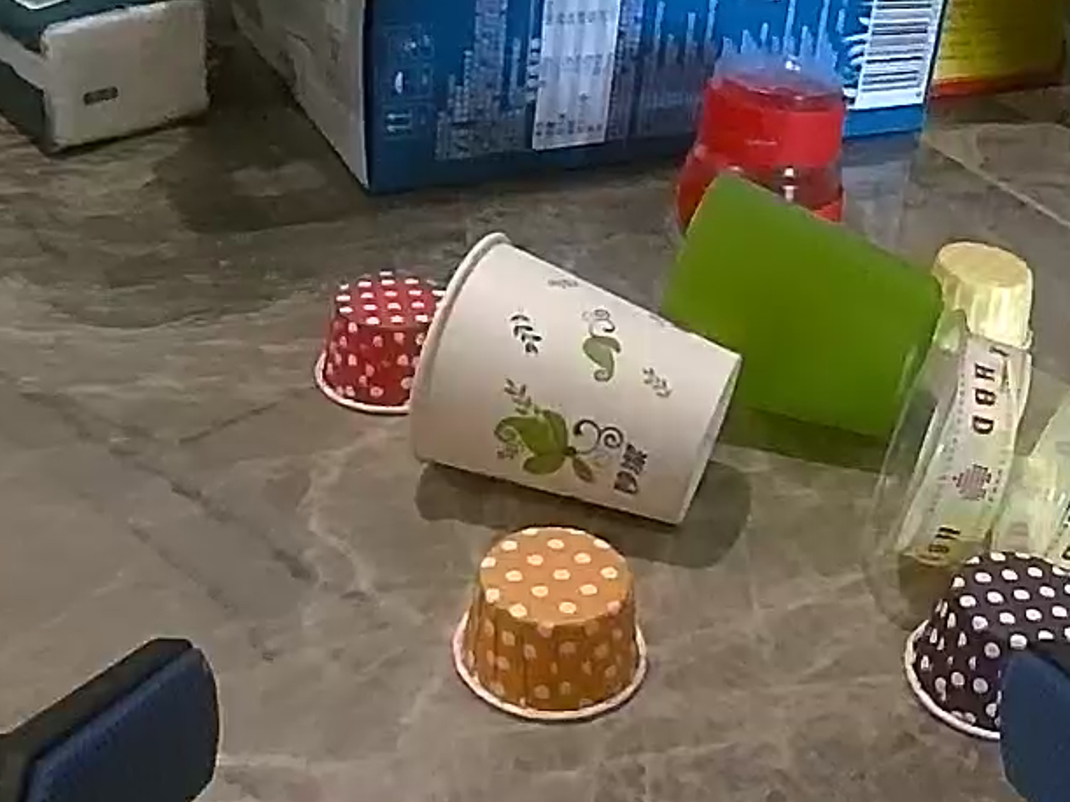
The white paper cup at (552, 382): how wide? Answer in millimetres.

59 millimetres

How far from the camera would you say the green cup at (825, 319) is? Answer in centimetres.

40.2 centimetres

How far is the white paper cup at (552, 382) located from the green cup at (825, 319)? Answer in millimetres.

97 millimetres

